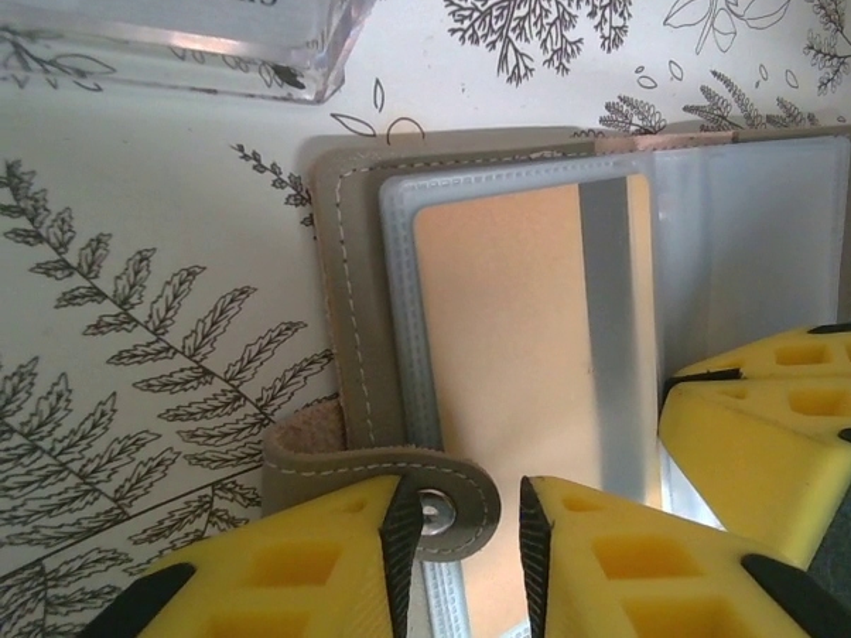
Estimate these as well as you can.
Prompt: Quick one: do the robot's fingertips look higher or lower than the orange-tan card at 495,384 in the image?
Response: lower

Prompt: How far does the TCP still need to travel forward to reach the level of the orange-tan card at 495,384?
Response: 1.4 centimetres

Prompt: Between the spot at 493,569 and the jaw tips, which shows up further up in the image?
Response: the jaw tips

